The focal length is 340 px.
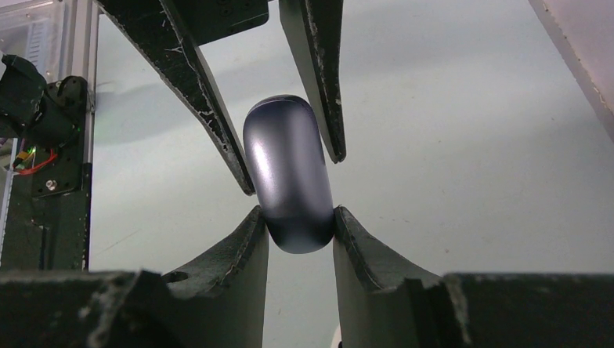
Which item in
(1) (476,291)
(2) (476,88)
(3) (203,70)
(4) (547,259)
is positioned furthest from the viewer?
(2) (476,88)

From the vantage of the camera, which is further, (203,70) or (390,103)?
(390,103)

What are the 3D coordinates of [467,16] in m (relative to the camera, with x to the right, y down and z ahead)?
(0.250, -0.244, 0.522)

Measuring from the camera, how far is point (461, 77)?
48.5 centimetres

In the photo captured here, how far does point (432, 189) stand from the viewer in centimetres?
43.2

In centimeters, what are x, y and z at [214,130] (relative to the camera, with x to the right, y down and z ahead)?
(-3.5, -1.7, 12.8)

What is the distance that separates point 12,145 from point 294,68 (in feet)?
1.495

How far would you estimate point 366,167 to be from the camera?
0.450 m

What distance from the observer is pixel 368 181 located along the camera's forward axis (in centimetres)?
44.3

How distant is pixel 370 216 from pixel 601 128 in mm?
327

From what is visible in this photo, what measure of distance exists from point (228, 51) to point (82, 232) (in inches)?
13.46

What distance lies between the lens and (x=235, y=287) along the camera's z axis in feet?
0.202

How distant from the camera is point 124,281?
34 millimetres

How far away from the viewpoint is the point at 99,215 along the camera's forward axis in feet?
1.517

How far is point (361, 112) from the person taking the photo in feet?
1.572

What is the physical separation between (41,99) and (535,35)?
2.302 ft

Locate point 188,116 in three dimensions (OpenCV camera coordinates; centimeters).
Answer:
(-17.9, -8.7, 50.5)

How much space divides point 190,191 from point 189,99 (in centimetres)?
36.5

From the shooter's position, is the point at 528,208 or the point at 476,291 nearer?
the point at 476,291

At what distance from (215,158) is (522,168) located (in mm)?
408

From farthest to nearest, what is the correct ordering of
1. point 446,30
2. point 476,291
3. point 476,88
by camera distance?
point 446,30
point 476,88
point 476,291

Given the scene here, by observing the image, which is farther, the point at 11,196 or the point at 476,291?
the point at 11,196

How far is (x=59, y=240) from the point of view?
1.482 ft
